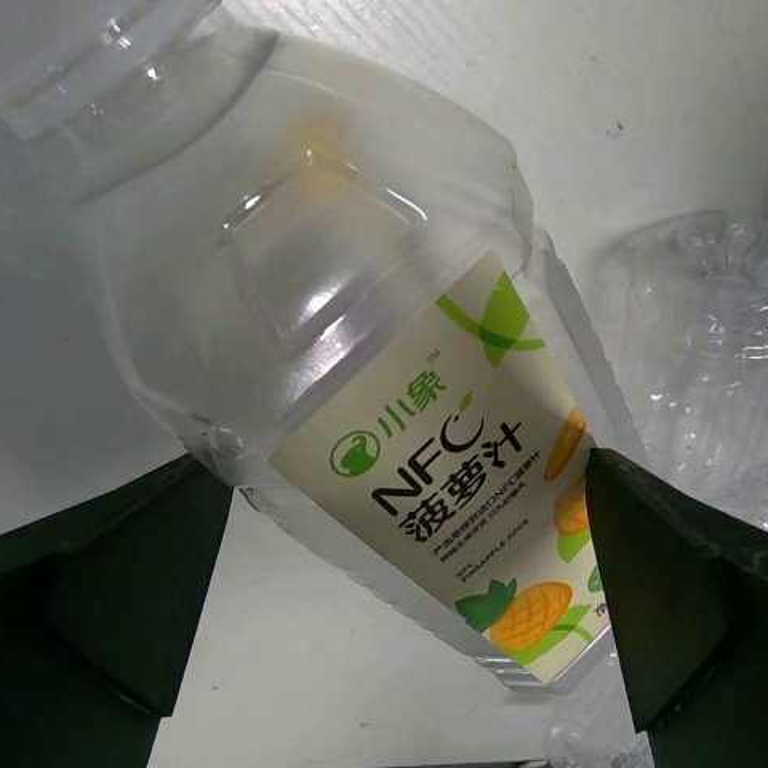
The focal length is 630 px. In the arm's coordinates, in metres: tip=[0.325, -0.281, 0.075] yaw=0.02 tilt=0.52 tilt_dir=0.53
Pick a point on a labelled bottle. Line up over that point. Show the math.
Labelled bottle: pixel (335, 303)
Spot straight below the gripper: (405, 460)
Error right in the picture: about -0.014 m
Error up in the picture: about 0.047 m
Picture right, in the arm's axes = (cos(yaw), sin(yaw)) = (cos(0.02), sin(0.02)) = (1.000, 0.020)
Picture up, in the arm's axes = (-sin(yaw), cos(yaw)) = (-0.020, 1.000)
Move = error right * picture right + error up * picture up = -0.014 * (1.000, 0.020) + 0.047 * (-0.020, 1.000) = (-0.015, 0.047) m
Target = tip + move = (0.325, -0.281) + (-0.015, 0.047) = (0.310, -0.234) m
Distance to move = sqrt((-0.015)^2 + 0.047^2) = 0.049 m
Lined up to begin with (within 0.02 m)? 0.049 >= 0.02, so no
